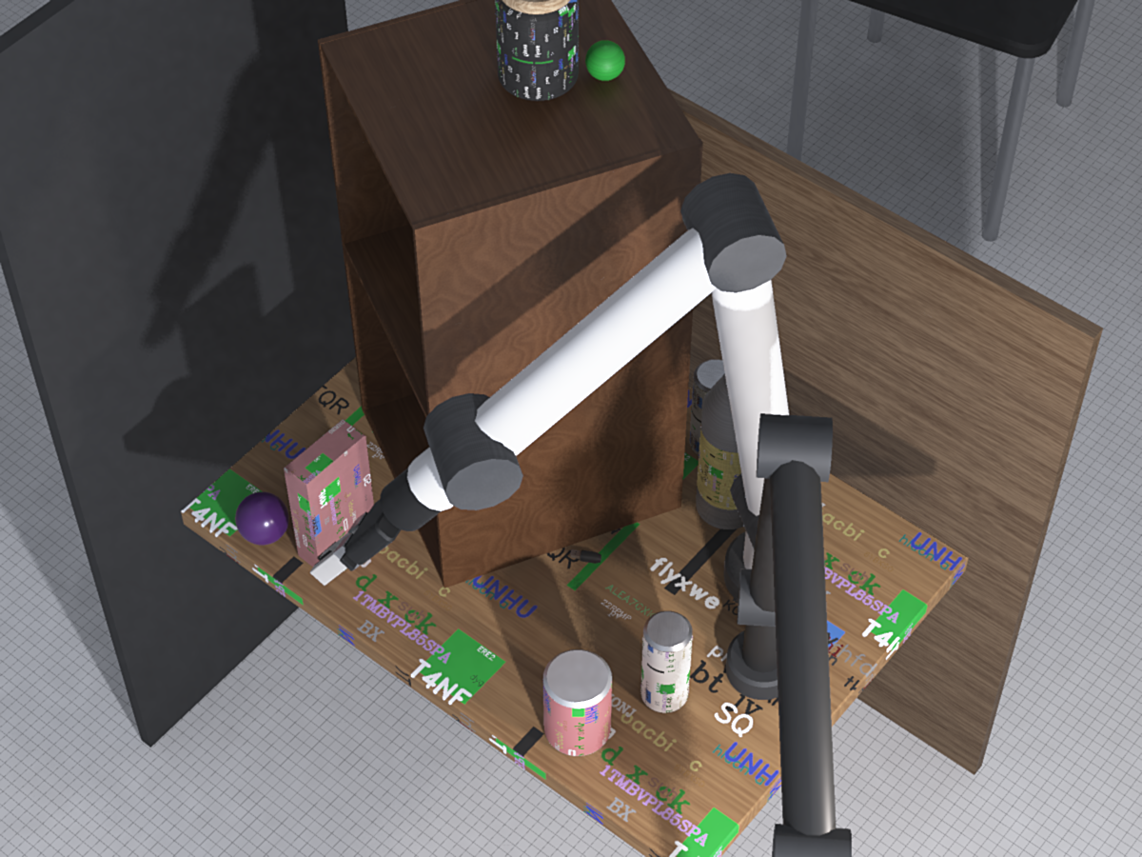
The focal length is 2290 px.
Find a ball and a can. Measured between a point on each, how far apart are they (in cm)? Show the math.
Ball: at (262, 518), depth ≈ 265.2 cm
Can: at (666, 661), depth ≈ 246.5 cm
Difference across the image ≈ 48.4 cm
Depth difference = 265.2 − 246.5 = 18.7 cm
Straight-line distance = √(difference across the image² + depth difference²) = √(48.4² + 18.7²) = 51.9 cm
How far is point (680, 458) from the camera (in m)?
2.652
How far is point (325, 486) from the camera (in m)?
2.572
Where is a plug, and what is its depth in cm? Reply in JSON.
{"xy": [586, 556], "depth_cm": 267.2}
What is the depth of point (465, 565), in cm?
264.0
